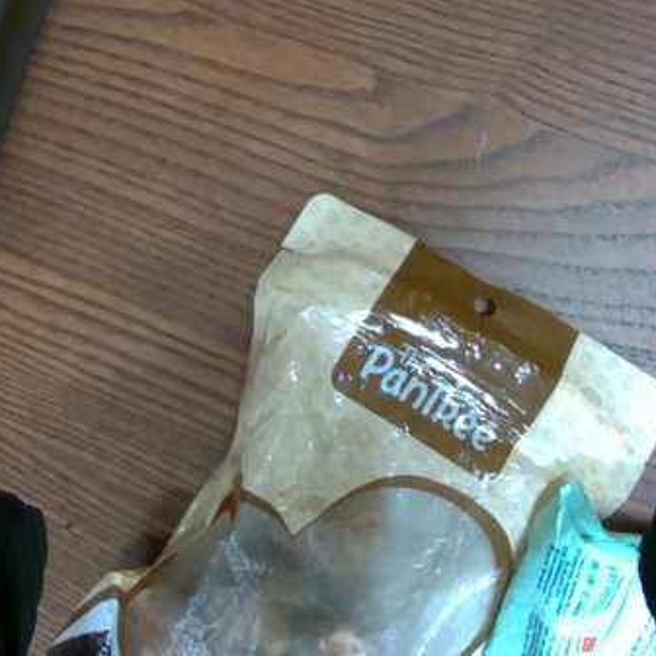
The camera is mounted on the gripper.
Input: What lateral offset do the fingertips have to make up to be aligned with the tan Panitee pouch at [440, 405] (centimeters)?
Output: Maybe 3.7 cm to the right.
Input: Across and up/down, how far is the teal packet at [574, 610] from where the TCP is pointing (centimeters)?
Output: Jog 7.8 cm to the right and 10.7 cm down.
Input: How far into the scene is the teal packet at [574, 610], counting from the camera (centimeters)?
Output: The teal packet at [574, 610] sits about 20.4 cm away.
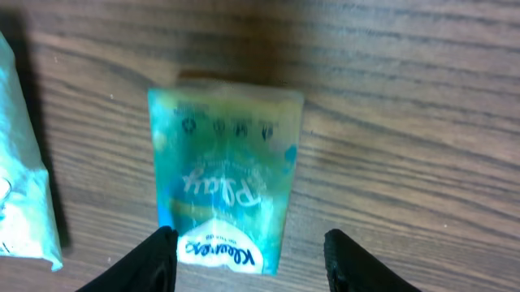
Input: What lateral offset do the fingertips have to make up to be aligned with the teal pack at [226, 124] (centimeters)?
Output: Maybe 1.0 cm to the left.
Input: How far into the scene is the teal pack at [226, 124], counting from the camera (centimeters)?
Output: The teal pack at [226, 124] sits about 8.3 cm away.
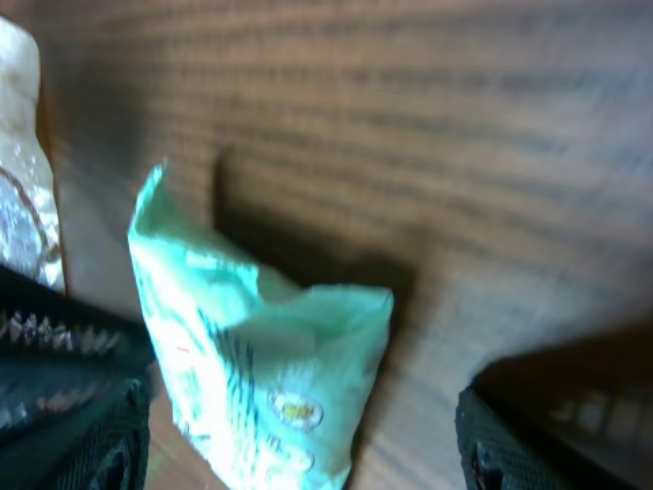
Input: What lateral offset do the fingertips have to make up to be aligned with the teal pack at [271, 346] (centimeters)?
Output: Maybe 1.1 cm to the left.
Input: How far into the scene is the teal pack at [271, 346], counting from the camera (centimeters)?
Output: The teal pack at [271, 346] sits about 11.5 cm away.
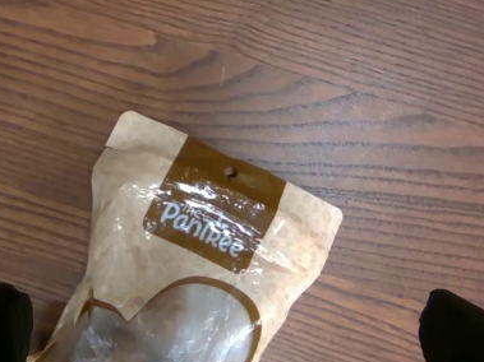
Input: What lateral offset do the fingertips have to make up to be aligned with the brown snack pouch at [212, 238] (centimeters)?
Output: Maybe 0.5 cm to the left.
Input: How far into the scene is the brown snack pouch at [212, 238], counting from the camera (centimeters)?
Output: The brown snack pouch at [212, 238] sits about 25.0 cm away.
